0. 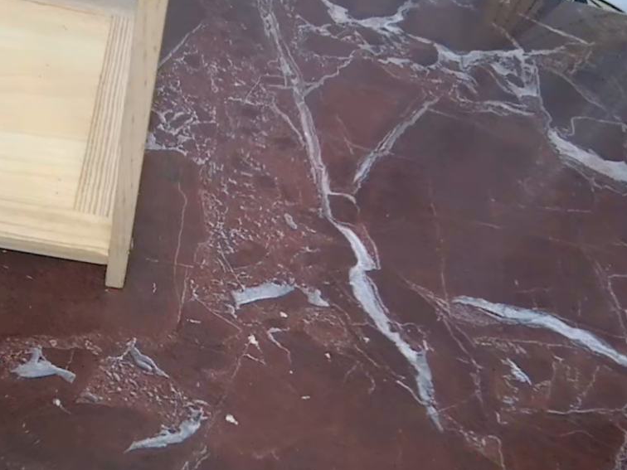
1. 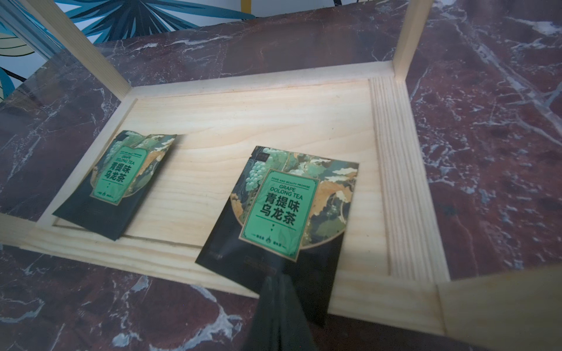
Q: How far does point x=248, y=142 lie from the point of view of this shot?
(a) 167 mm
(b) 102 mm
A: (a) 167 mm
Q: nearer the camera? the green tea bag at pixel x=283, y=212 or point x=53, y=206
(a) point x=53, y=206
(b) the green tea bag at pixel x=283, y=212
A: (b) the green tea bag at pixel x=283, y=212
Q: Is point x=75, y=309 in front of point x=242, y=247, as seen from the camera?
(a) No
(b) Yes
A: (a) No
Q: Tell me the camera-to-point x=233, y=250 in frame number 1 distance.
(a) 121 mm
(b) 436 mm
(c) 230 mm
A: (a) 121 mm
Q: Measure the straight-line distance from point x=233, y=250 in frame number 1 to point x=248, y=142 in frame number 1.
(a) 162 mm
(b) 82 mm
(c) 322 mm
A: (b) 82 mm
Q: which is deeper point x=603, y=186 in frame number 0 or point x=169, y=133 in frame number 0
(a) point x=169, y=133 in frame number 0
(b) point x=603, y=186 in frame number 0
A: (b) point x=603, y=186 in frame number 0
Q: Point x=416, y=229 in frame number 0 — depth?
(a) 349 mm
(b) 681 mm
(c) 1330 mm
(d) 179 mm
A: (a) 349 mm
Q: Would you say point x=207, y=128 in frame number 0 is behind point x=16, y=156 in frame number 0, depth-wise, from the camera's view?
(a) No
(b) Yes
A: (b) Yes
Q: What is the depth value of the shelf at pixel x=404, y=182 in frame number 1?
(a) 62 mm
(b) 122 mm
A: (b) 122 mm
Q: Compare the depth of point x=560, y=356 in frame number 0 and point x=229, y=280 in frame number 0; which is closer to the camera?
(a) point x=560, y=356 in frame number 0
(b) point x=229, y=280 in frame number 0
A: (b) point x=229, y=280 in frame number 0
